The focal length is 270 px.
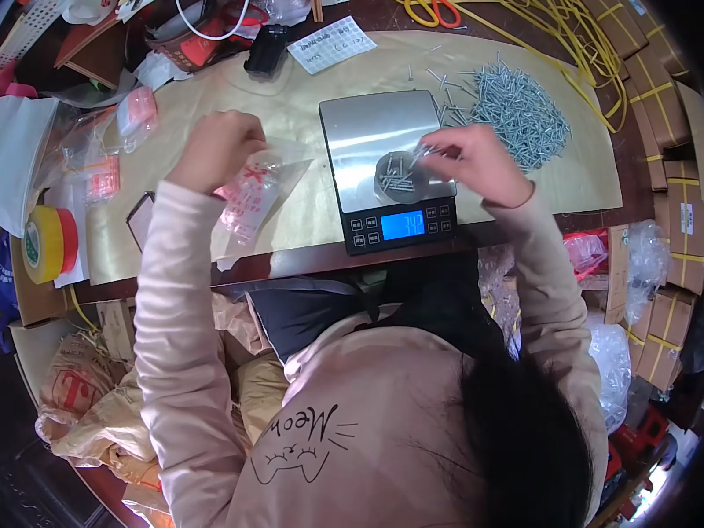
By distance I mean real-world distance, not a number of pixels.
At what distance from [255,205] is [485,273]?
871mm

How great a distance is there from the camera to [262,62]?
0.33 m

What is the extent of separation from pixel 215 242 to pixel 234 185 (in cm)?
11.3

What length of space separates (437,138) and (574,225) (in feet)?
1.29

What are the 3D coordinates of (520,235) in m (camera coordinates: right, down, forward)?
(0.181, -0.030, 0.248)

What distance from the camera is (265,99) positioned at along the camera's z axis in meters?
0.35

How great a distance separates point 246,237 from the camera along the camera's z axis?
36.3 cm

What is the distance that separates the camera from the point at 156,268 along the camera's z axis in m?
0.19

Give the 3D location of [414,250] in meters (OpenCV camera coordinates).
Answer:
(0.090, -0.019, 0.382)

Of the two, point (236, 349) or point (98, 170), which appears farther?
point (236, 349)

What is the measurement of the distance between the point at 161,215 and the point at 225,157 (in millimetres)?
77

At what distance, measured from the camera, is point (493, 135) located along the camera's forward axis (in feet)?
0.73

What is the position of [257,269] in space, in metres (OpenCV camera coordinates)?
(-0.141, 0.008, 0.386)

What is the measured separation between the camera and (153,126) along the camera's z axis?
1.052 feet

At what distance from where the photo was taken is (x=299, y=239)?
0.38m

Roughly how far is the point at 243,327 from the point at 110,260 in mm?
324

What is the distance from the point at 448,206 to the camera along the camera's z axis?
0.36 metres

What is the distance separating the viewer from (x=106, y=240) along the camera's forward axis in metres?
0.35

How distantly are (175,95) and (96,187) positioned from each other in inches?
9.03

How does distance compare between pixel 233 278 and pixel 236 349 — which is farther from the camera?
pixel 236 349
